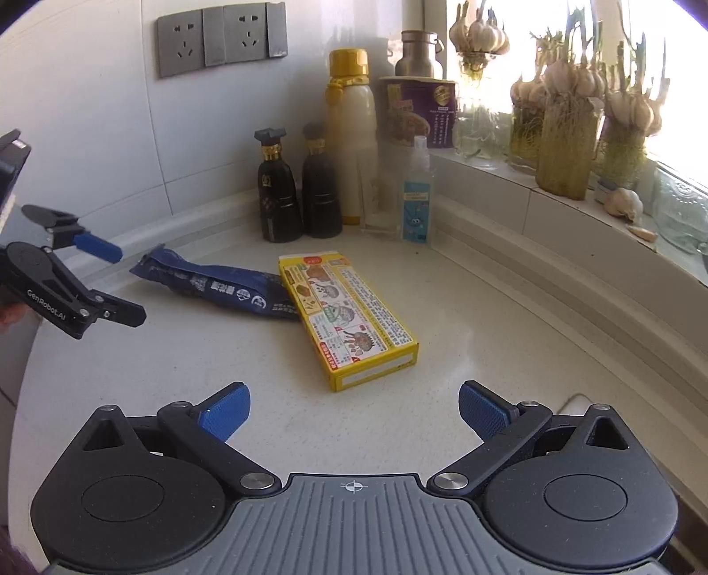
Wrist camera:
pixel (244, 243) observed depth: 0.43 m
pixel (439, 329) z-depth: 0.28 m
pixel (350, 401) depth: 0.23 m
additional distance pixel (222, 145) beyond pixel (600, 213): 0.13 m
pixel (261, 172) distance from viewpoint: 0.37 m
pixel (600, 213) / pixel (244, 243) distance: 0.42 m
